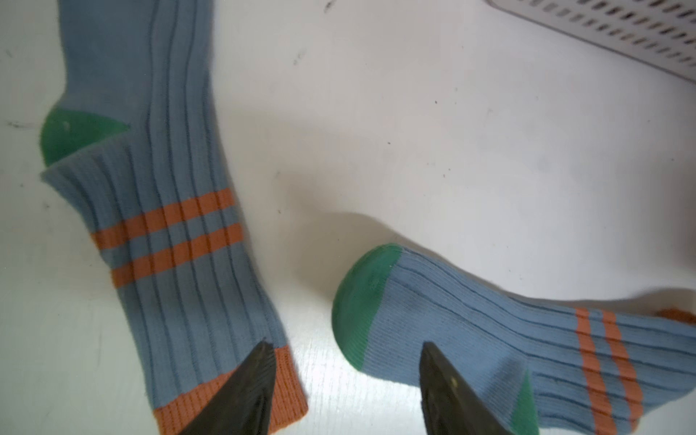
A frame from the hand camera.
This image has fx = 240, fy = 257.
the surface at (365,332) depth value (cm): 15.1
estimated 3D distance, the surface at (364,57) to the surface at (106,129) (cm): 14.9
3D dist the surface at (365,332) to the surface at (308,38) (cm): 17.6
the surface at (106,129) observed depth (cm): 12.4
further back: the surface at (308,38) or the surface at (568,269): surface at (568,269)
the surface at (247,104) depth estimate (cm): 14.5
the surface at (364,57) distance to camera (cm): 15.8
